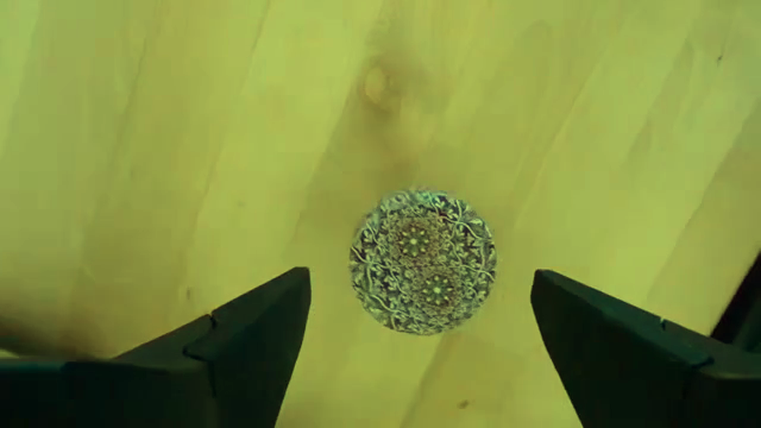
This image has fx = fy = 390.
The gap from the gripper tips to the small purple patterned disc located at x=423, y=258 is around 5.3 centimeters.
